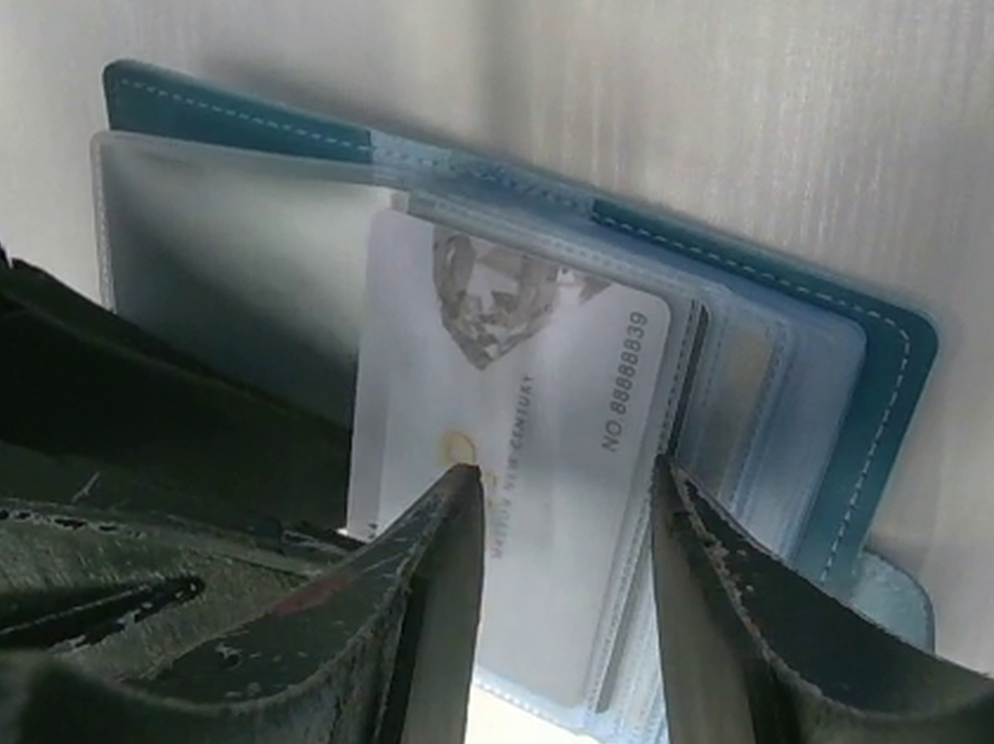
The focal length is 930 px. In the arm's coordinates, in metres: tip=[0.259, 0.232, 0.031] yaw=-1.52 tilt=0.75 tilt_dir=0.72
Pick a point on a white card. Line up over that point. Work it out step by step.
White card: pixel (511, 362)
Spot straight below the gripper: (591, 466)
Offset right in the picture: about -0.014 m
Offset up in the picture: about 0.017 m
Picture right, in the arm's axes = (cos(yaw), sin(yaw)) = (cos(-1.52), sin(-1.52)) = (0.051, -0.999)
Picture up, in the arm's axes = (-sin(yaw), cos(yaw)) = (0.999, 0.051)
Move = offset right * picture right + offset up * picture up = -0.014 * (0.051, -0.999) + 0.017 * (0.999, 0.051) = (0.016, 0.015) m
New position = tip + move = (0.259, 0.232) + (0.016, 0.015) = (0.275, 0.247) m
Length of the move = sqrt(0.016^2 + 0.015^2) = 0.022 m
Lined up already (within 0.02 m)? 0.022 >= 0.02, so no
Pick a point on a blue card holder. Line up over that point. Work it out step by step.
Blue card holder: pixel (159, 102)
Spot straight below the gripper: (591, 466)
Offset right in the picture: about -0.099 m
Offset up in the picture: about 0.056 m
Picture right, in the arm's axes = (cos(yaw), sin(yaw)) = (cos(-1.52), sin(-1.52)) = (0.051, -0.999)
Picture up, in the arm's axes = (-sin(yaw), cos(yaw)) = (0.999, 0.051)
Move = offset right * picture right + offset up * picture up = -0.099 * (0.051, -0.999) + 0.056 * (0.999, 0.051) = (0.051, 0.102) m
New position = tip + move = (0.259, 0.232) + (0.051, 0.102) = (0.310, 0.334) m
Length of the move = sqrt(0.051^2 + 0.102^2) = 0.114 m
Lined up already (within 0.02 m)? 0.114 >= 0.02, so no
